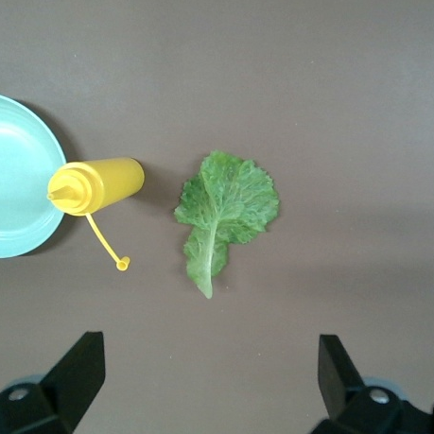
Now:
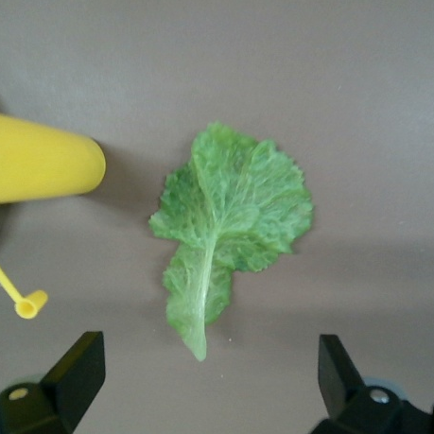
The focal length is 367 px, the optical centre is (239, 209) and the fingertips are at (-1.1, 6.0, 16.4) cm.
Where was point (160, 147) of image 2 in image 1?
[179, 164]
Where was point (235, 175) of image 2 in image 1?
[228, 182]
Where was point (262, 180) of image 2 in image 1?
[245, 185]
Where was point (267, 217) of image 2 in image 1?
[249, 209]
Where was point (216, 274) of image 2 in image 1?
[217, 245]
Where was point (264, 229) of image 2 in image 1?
[247, 217]
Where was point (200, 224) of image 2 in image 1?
[207, 214]
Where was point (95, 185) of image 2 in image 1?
[138, 190]
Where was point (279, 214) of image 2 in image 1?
[257, 207]
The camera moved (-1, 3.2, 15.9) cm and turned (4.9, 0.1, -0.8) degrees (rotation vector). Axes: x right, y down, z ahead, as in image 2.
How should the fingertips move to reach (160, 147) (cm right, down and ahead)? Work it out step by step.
In image 1: (179, 164)
Lens distortion: small
Corrected for the turn = (179, 164) rotated by (-4.9, -0.1, 0.8) degrees = (179, 195)
Disparity in y = 195 - 147 = 48 px
Pixels from centre = 195 - 209 = -14 px
Depth = (focal length * move down - pixels from centre * move ahead) / disparity = (367 * 3.2 - (-14) * 15.9) / 48 = (1174.4 - (-222.6)) / 48 = 1397 / 48 = 29.1 cm
Right of the camera = (x - centre x) * depth / focal length = (160 - 239) * 29.1 / 367 = -6.3 cm
Down from the camera = (y - centre y) * depth / focal length = (147 - 209) * 29.1 / 367 = -4.9 cm
Offset = (right, down, depth) - fingertips = (-6.3, -4.9, 29.1) - (-1.1, 6.0, 16.4) = (-5.2, -10.9, 12.7) cm
Between the fingers? no
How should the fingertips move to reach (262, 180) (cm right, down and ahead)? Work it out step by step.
In image 1: (245, 185)
Lens distortion: small
Corrected for the turn = (245, 185) rotated by (-4.9, -0.1, 0.8) degrees = (244, 217)
Disparity in y = 217 - 180 = 37 px
Pixels from centre = 217 - 209 = 8 px
Depth = (focal length * move down - pixels from centre * move ahead) / disparity = (367 * 3.2 - 8 * 15.9) / 37 = (1174.4 - 127.2) / 37 = 1047.2 / 37 = 28.3 cm
Right of the camera = (x - centre x) * depth / focal length = (262 - 239) * 28.3 / 367 = 1.8 cm
Down from the camera = (y - centre y) * depth / focal length = (180 - 209) * 28.3 / 367 = -2.2 cm
Offset = (right, down, depth) - fingertips = (1.8, -2.2, 28.3) - (-1.1, 6.0, 16.4) = (2.9, -8.2, 11.9) cm
Between the fingers? no
